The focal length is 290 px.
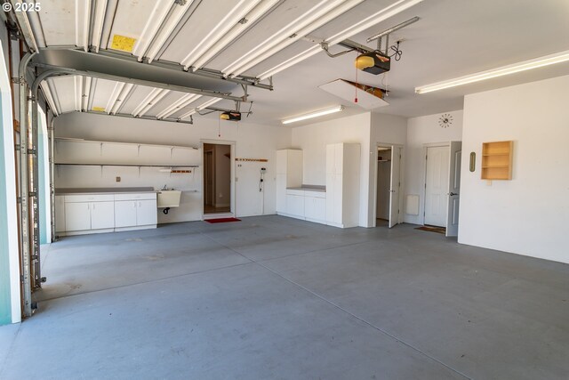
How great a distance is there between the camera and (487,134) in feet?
17.7

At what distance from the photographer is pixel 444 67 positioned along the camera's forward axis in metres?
4.19

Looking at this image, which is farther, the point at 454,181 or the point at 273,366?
the point at 454,181

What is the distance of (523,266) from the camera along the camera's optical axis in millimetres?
4402

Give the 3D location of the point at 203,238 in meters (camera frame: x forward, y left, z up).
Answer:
(6.11, 1.69, -1.00)

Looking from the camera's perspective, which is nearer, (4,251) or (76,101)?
(4,251)

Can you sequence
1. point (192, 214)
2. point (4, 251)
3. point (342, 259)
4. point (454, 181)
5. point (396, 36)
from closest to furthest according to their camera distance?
point (4, 251), point (396, 36), point (342, 259), point (454, 181), point (192, 214)

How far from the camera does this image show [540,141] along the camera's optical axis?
4.78 m

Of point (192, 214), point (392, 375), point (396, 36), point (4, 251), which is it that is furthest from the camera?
point (192, 214)

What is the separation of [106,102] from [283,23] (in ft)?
14.9

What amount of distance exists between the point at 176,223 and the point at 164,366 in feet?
19.8

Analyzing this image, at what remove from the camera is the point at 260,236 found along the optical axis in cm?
633

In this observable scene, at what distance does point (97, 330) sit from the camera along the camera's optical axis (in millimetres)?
2527

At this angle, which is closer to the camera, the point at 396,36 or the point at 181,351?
the point at 181,351

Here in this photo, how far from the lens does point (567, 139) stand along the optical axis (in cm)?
452

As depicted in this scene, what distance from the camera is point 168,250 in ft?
16.7

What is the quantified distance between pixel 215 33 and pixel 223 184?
8723mm

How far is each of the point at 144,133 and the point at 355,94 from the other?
17.4 ft

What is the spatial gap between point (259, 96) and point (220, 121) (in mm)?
2932

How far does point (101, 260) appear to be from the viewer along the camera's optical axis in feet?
14.8

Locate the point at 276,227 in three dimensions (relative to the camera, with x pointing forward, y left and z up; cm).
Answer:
(740, 19, -94)

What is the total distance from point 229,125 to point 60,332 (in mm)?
6850

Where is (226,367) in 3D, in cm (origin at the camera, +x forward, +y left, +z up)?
(206, 41, -124)
